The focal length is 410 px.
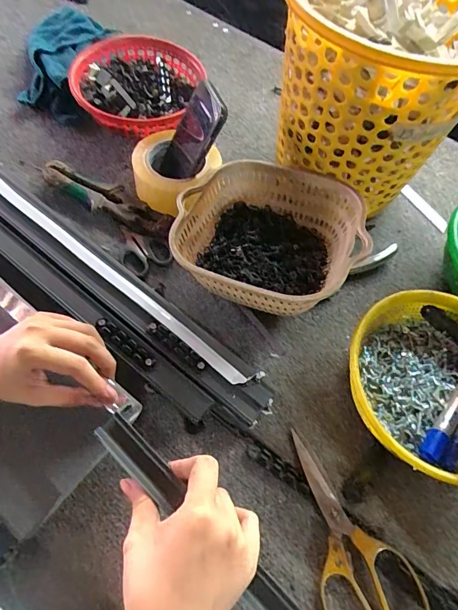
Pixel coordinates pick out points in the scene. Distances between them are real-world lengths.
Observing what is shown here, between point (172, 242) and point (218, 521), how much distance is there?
0.266m

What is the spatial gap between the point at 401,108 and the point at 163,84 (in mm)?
380

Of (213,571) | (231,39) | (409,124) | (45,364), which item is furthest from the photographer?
(231,39)

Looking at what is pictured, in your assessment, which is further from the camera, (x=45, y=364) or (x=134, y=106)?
(x=134, y=106)

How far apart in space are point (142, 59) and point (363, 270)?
18.89 inches

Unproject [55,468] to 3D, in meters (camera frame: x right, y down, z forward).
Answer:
(-0.162, 0.153, 0.379)

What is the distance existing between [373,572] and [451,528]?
0.096 meters

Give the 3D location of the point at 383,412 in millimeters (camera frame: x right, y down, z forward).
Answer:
(160, 112, 420)

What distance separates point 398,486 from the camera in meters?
0.407

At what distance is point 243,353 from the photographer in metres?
0.461

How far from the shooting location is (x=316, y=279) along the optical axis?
1.506ft

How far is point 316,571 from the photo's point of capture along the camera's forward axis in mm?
362

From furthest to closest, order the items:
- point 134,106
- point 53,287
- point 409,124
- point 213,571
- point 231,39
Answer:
point 231,39
point 134,106
point 53,287
point 409,124
point 213,571

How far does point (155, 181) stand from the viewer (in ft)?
1.682

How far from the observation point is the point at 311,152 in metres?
0.478

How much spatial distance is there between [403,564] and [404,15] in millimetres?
516

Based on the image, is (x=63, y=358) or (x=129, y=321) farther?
(x=129, y=321)

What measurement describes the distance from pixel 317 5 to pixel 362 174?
0.587ft

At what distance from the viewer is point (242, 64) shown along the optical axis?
71.7 cm

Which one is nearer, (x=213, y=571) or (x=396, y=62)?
(x=213, y=571)

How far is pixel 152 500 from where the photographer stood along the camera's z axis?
0.312 m

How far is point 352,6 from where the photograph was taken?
386mm

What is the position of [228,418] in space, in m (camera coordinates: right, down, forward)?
(0.000, 0.115, 0.410)
